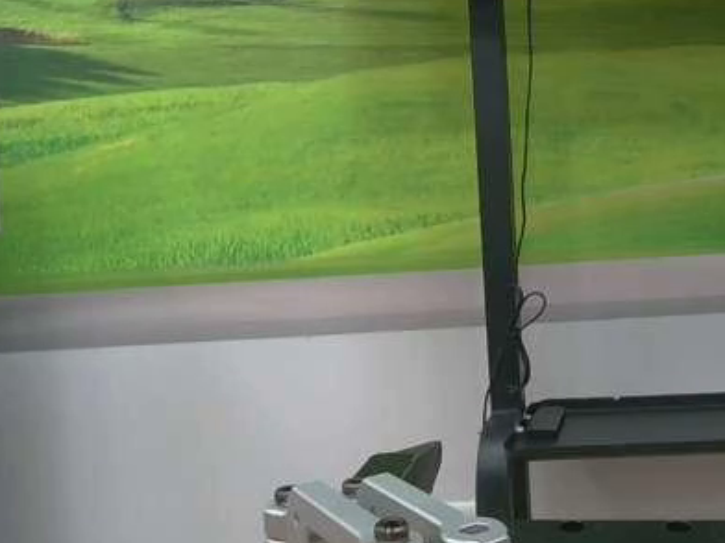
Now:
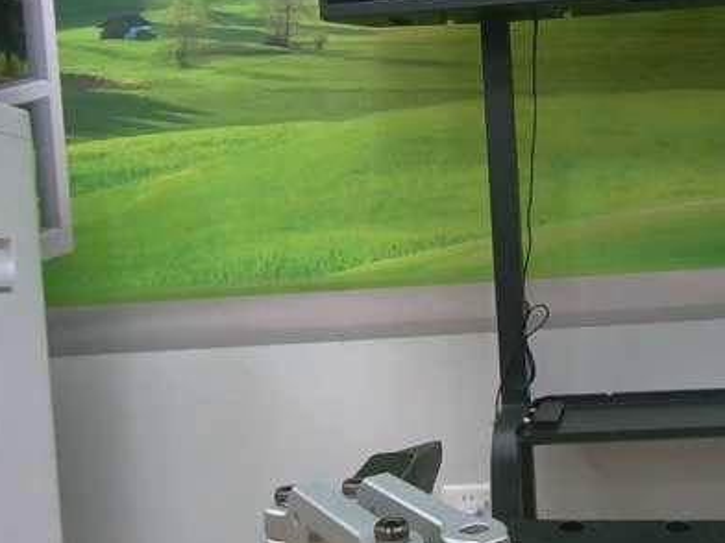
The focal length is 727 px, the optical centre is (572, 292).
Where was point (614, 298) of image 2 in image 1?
[623, 287]
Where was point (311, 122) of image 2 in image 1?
[273, 84]
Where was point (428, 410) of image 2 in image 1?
[406, 417]
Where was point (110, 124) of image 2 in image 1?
[42, 86]
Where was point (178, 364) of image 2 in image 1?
[120, 362]
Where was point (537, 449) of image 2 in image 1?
[533, 465]
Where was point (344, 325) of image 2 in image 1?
[311, 318]
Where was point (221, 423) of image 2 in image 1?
[169, 431]
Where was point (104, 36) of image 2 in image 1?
out of view
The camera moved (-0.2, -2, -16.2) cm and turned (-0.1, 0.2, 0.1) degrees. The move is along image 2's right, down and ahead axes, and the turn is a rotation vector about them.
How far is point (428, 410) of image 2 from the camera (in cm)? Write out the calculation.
Same point in image 1: (406, 417)
Lens distortion: small
Without the rotation = (406, 417) rotated by (0.1, -0.2, -0.1) degrees = (404, 416)
Parallax in x = 404 − 428 = -24 px
Pixels from centre = 404 − 572 = -168 px
Depth = (focal length × move right − pixels from centre × move ahead) ÷ parallax = (727 × (-0.2) − (-168) × (-16.2)) ÷ (-24) = (-145.4 − 2721.6) ÷ (-24) = -2867 ÷ (-24) = 119.5 cm
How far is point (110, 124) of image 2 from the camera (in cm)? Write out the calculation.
Same point in image 1: (42, 86)
Lens distortion: small
Without the rotation = (42, 86) rotated by (0.1, -0.2, -0.1) degrees = (37, 85)
Parallax in x = 37 − 110 = -73 px
Pixels from centre = 37 − 572 = -535 px
Depth = (focal length × move right − pixels from centre × move ahead) ÷ parallax = (727 × (-0.2) − (-535) × (-16.2)) ÷ (-73) = (-145.4 − 8667) ÷ (-73) = -8812.4 ÷ (-73) = 120.7 cm
